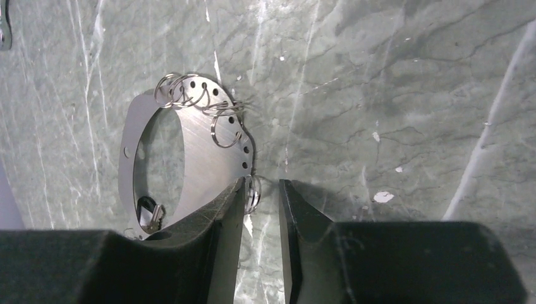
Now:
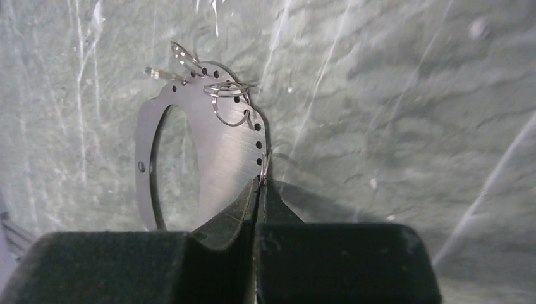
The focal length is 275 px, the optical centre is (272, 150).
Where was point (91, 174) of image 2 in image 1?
[105, 185]
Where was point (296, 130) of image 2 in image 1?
[293, 97]
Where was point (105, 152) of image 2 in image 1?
[115, 160]
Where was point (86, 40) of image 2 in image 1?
[90, 53]
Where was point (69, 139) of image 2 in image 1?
[82, 154]
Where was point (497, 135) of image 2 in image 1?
[493, 58]
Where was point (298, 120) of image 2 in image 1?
[294, 86]
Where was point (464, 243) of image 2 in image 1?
[479, 181]
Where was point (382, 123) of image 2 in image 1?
[375, 71]
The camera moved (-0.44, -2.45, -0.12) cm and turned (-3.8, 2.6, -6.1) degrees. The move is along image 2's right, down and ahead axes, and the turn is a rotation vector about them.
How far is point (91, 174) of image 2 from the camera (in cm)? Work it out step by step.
Match in image 1: (105, 185)
Lens distortion: small
With the camera's turn undone = (105, 185) rotated by (3.8, -2.6, 6.1) degrees = (86, 148)
Shift in y = 148 - 174 = -26 px
Pixels from centre = 148 - 150 = -2 px
Depth = (focal length × move down - pixels from centre × move ahead) / shift = (275 × (-2.45) - (-2) × (-0.12)) / (-26) = (-673.75 - 0.24) / (-26) = -673.99 / (-26) = 25.9 cm
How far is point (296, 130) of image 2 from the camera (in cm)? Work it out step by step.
Match in image 1: (293, 97)
Lens distortion: small
With the camera's turn undone = (293, 97) rotated by (3.8, -2.6, 6.1) degrees = (287, 80)
Shift in y = 80 - 130 = -50 px
Pixels from centre = 80 - 150 = -70 px
Depth = (focal length × move down - pixels from centre × move ahead) / shift = (275 × (-2.45) - (-70) × (-0.12)) / (-50) = (-673.75 - 8.4) / (-50) = -682.15 / (-50) = 13.6 cm
